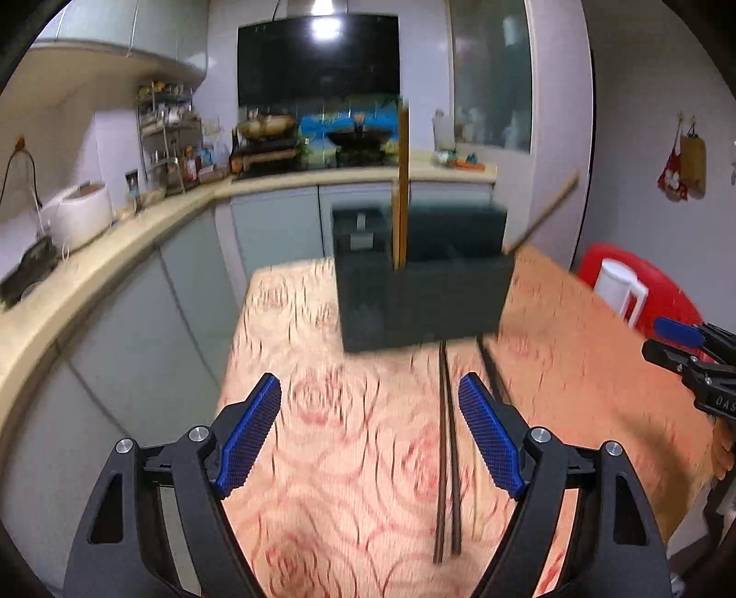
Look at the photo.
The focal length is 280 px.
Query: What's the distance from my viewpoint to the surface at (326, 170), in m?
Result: ~1.049 m
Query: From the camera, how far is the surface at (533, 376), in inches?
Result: ~11.6 in
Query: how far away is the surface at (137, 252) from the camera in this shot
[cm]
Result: ~51.0 cm
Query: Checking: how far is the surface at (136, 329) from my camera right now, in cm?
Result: ~50.9 cm
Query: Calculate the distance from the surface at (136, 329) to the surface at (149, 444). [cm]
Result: ~28.1 cm
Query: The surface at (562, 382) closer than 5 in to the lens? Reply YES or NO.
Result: NO
